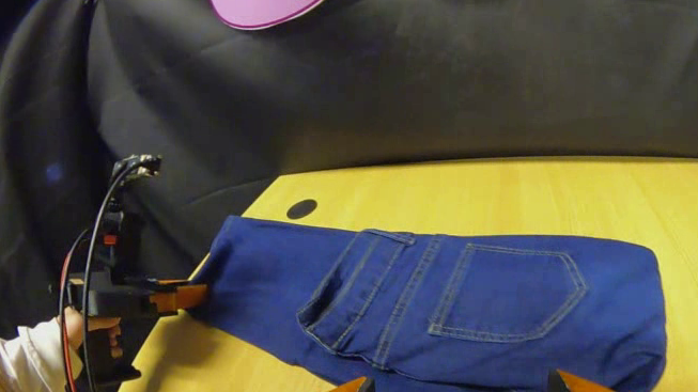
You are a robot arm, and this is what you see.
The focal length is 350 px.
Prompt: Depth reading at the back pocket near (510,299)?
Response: Depth: 26.0 cm.

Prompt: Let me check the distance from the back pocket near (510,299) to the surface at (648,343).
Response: They're about 13.3 cm apart.

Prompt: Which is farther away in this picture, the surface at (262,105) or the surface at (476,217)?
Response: Looks like the surface at (262,105).

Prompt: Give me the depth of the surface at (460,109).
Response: It's 54.3 cm away.

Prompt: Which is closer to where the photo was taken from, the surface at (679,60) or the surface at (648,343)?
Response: The surface at (648,343) is closer to the camera.

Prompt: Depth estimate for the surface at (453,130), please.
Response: I'd say 57.2 cm.

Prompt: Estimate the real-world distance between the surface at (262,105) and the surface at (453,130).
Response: It comes to 38.5 cm.

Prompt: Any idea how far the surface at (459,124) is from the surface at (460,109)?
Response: Best guess: 3.3 cm.

